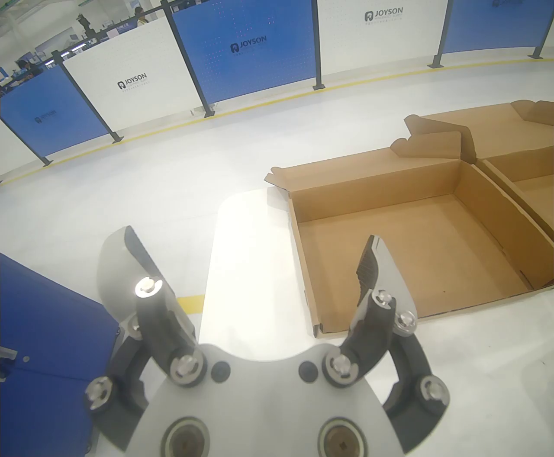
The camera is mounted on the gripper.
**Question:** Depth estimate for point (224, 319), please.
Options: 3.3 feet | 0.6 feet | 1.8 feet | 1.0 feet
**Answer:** 1.0 feet

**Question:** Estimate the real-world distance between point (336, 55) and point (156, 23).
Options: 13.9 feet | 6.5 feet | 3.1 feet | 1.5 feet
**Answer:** 6.5 feet

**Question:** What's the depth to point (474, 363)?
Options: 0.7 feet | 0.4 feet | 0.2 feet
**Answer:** 0.7 feet

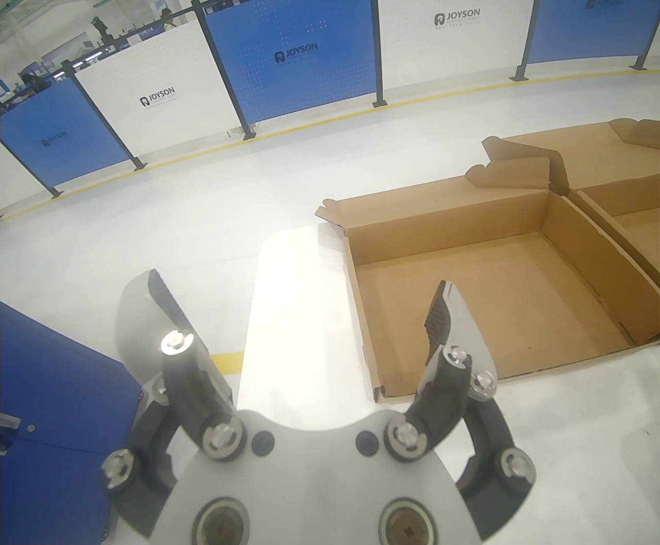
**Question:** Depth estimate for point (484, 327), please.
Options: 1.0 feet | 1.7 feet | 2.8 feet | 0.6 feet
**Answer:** 1.0 feet

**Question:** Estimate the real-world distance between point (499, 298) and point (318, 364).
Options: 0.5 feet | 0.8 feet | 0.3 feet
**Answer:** 0.8 feet

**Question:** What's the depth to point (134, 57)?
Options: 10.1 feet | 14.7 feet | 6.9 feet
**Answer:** 6.9 feet

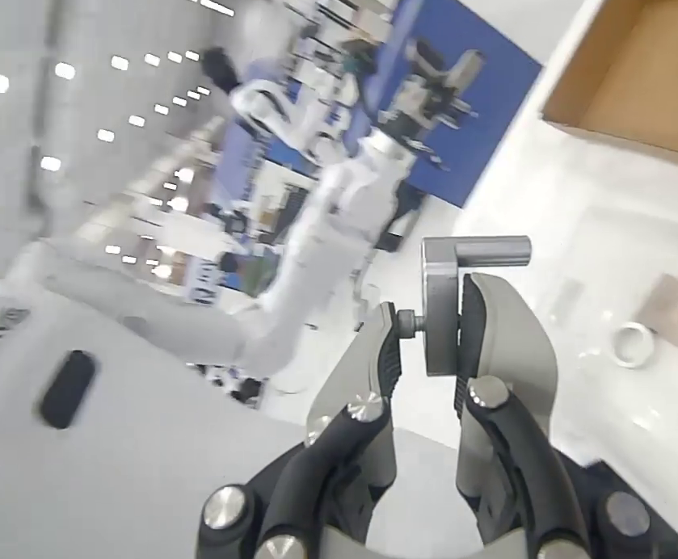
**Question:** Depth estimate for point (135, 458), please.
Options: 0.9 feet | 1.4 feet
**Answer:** 0.9 feet

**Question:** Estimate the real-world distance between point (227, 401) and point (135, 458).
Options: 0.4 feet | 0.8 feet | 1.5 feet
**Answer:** 0.4 feet

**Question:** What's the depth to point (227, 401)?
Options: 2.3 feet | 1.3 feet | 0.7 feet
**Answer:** 1.3 feet

